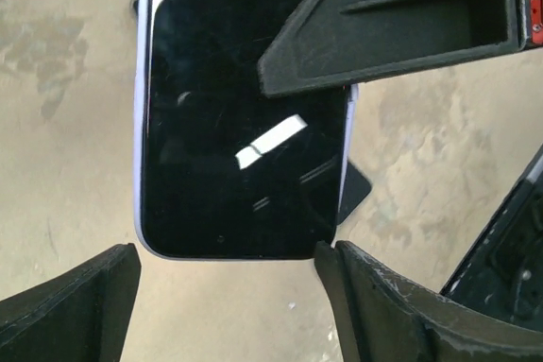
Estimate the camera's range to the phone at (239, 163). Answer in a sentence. I'd say 140 mm.
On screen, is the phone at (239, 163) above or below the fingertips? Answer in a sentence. The phone at (239, 163) appears above the fingertips in the photo.
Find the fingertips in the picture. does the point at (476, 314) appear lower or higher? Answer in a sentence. The point at (476, 314) is lower in the picture.
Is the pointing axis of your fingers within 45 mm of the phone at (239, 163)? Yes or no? yes
